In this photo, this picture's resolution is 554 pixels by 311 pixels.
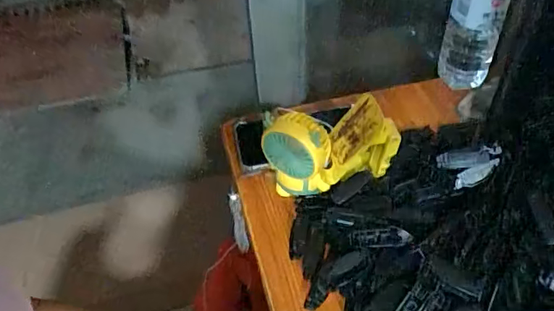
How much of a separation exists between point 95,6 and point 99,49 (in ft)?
0.782

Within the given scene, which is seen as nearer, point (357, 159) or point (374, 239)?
point (374, 239)

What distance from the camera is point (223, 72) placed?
1.649m

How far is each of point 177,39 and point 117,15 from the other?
0.757 ft

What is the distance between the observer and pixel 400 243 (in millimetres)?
429

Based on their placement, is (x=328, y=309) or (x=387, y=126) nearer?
(x=328, y=309)

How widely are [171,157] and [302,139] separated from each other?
110.7 cm

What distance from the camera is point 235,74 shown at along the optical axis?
1.618 m

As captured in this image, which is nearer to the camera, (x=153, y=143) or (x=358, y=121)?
(x=358, y=121)

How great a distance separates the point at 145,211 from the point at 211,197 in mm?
173

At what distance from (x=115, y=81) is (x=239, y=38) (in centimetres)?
45.9

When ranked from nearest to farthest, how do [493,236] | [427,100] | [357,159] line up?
[493,236] → [357,159] → [427,100]

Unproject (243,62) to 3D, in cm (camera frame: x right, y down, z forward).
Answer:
(-11.2, -32.4, 164.0)

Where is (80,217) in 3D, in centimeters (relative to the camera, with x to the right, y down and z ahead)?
(-49.3, 15.6, 125.2)

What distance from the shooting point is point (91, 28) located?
1.780 metres

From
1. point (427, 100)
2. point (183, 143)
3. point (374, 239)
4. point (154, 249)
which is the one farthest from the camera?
point (183, 143)

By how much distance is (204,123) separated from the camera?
1555 mm

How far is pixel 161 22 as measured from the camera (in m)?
1.846

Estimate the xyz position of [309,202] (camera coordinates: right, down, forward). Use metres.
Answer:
(0.035, 0.049, 0.491)

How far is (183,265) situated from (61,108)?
31.53 inches

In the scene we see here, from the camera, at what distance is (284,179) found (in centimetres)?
49.3

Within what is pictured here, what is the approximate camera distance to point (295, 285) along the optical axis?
448 millimetres

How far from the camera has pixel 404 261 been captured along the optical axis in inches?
16.24
